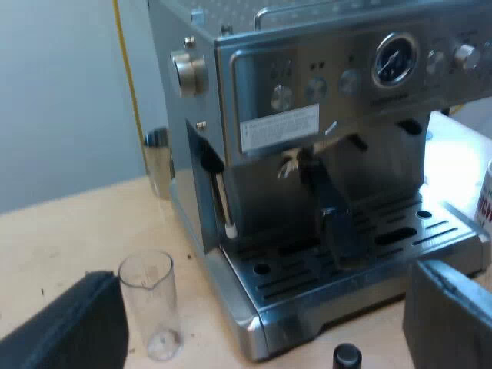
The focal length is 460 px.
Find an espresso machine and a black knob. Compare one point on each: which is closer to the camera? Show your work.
Espresso machine: at (301, 101), depth ≈ 35.8 cm
Black knob: at (347, 357), depth ≈ 40.2 cm
Compare the depths: 35.8 < 40.2
Closer: espresso machine
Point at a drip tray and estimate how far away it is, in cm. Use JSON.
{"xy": [402, 230], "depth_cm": 55.9}
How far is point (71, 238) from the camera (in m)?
0.663
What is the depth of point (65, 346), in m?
0.087
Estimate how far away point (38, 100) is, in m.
1.135
